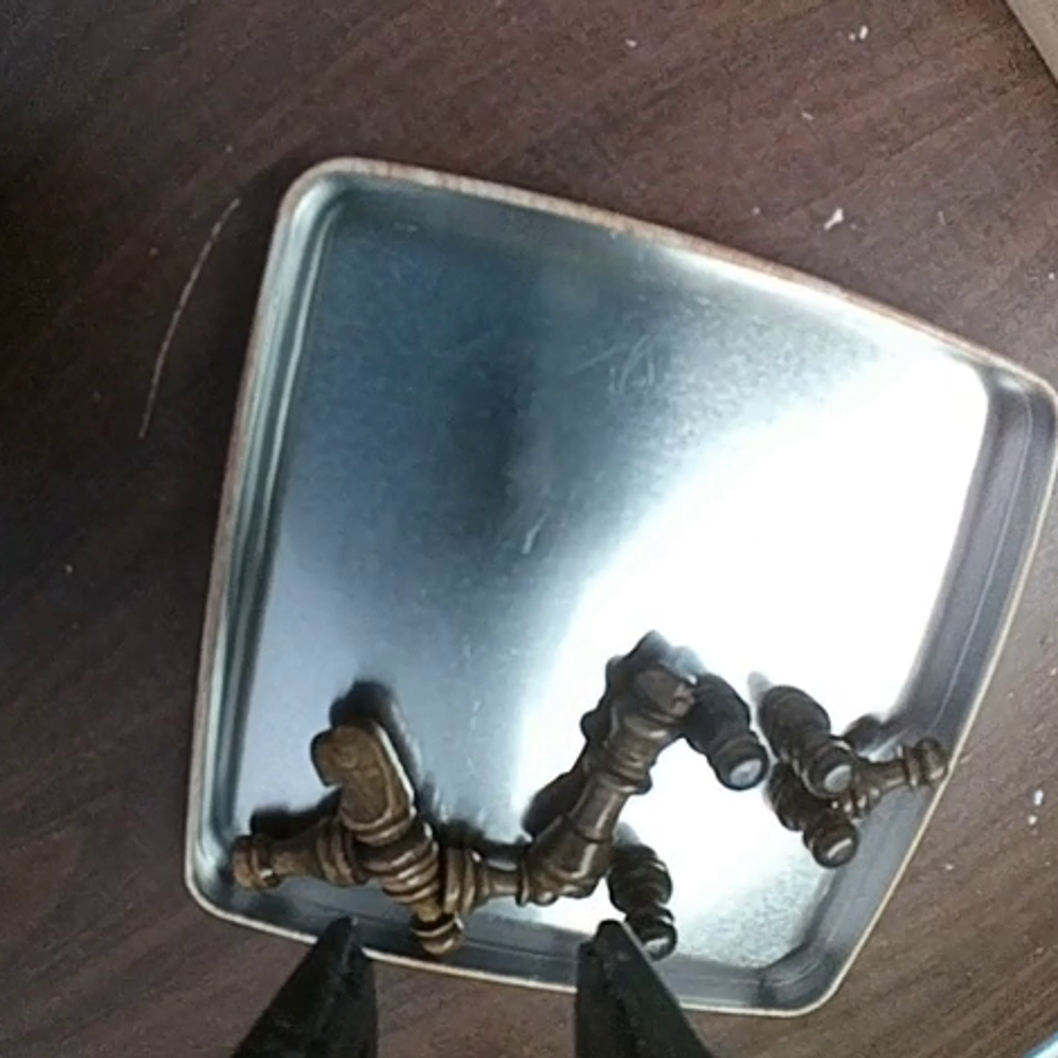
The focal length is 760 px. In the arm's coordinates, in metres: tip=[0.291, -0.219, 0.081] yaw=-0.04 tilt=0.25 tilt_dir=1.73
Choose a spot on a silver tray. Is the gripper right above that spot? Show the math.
Silver tray: pixel (545, 428)
Going straight down, the gripper lands at: (493, 745)
Gap right in the picture: about 0.010 m
Gap up in the picture: about 0.068 m
Picture right, in the arm's axes = (cos(yaw), sin(yaw)) = (cos(-0.04), sin(-0.04)) = (0.999, -0.040)
Picture up, in the arm's axes = (-sin(yaw), cos(yaw)) = (0.040, 0.999)
Move = gap right * picture right + gap up * picture up = 0.010 * (0.999, -0.040) + 0.068 * (0.040, 0.999) = (0.013, 0.068) m
New position = tip + move = (0.291, -0.219) + (0.013, 0.068) = (0.304, -0.151) m
Distance to move = sqrt(0.013^2 + 0.068^2) = 0.069 m
Lined up (within 0.02 m)? 0.069 >= 0.02, so no
